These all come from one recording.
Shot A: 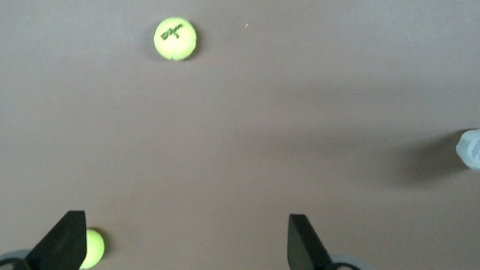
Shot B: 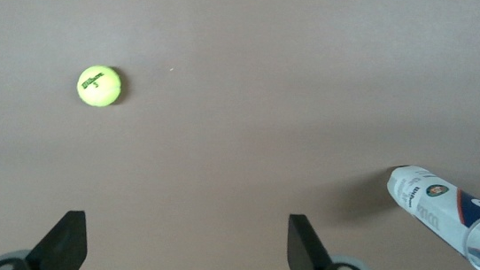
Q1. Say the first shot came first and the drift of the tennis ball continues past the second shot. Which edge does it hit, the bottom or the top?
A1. the bottom

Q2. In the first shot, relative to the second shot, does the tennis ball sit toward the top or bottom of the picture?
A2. top

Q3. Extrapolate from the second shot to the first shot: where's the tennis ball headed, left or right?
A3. right

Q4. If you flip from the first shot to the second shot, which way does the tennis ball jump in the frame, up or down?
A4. down

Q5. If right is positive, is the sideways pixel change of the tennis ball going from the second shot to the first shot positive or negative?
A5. positive

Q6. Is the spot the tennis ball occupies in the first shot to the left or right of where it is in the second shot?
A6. right

